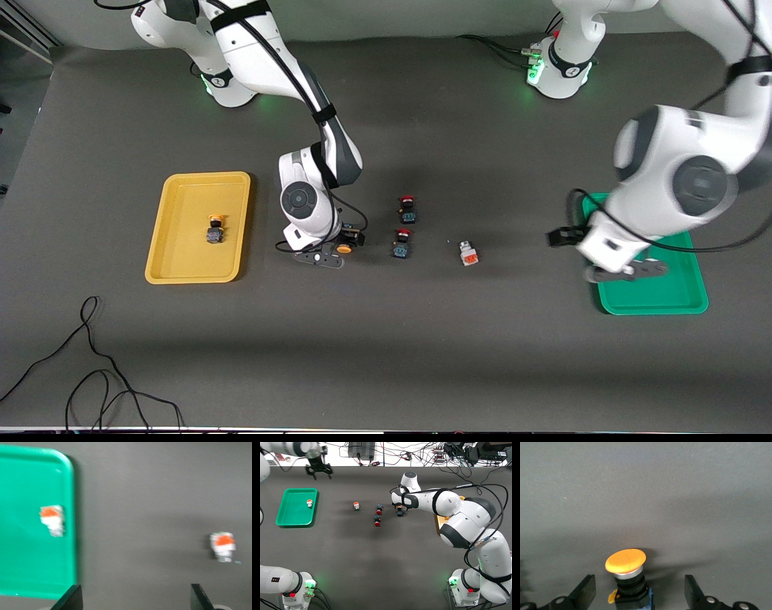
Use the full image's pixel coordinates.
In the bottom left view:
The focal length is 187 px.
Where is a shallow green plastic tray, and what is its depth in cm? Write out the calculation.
Pixel: (21, 504)
Edges: (35, 448), (35, 597)
Apparent size = 597 - 448 = 149 px
Actual size ≈ 33.5 cm
Depth = focal length · actual size / apparent size = 187 · 33.5 / 149 = 42.0 cm
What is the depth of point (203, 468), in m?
0.382
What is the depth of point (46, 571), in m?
0.451
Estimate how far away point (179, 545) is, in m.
0.426
